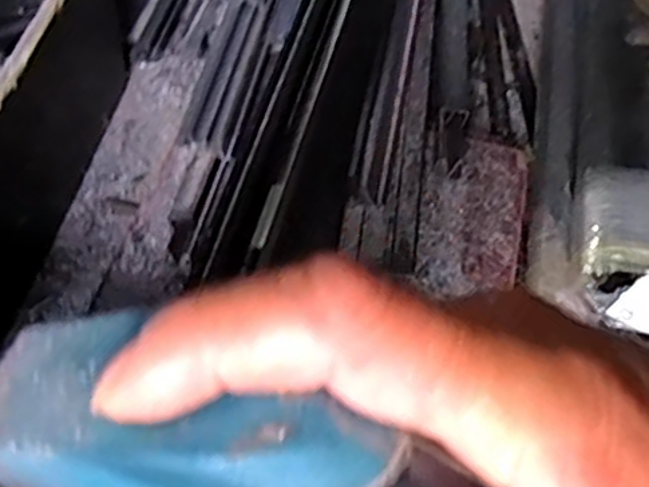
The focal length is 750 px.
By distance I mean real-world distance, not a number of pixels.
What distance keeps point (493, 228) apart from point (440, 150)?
89mm

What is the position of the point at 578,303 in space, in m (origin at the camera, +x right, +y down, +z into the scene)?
(0.197, 0.045, 0.647)

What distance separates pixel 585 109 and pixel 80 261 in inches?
18.91

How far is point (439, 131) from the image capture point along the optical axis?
72.8cm

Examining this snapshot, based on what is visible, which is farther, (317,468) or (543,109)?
(543,109)

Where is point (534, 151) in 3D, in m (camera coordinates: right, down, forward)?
(0.193, -0.089, 0.746)

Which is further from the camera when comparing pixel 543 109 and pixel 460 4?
pixel 460 4

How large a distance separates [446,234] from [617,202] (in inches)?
5.24

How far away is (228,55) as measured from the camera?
70.6 centimetres

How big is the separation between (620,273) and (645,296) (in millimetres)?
31

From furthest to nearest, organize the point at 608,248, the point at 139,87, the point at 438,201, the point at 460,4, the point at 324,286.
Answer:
the point at 460,4 > the point at 139,87 > the point at 438,201 > the point at 608,248 > the point at 324,286

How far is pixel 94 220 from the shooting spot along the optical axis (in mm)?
687

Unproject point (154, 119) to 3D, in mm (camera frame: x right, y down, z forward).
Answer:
(-177, -129, 758)

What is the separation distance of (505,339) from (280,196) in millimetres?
494

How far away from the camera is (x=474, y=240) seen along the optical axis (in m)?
0.68

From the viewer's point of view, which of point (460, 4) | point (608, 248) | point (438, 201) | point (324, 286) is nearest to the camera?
point (324, 286)

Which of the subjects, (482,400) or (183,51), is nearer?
(482,400)

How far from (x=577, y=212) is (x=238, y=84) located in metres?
0.31

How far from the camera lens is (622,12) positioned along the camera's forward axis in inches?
30.58

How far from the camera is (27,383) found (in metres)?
0.18

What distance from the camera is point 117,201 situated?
70.2 centimetres

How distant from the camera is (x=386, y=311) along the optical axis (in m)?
0.13

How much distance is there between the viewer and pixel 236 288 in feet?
0.45
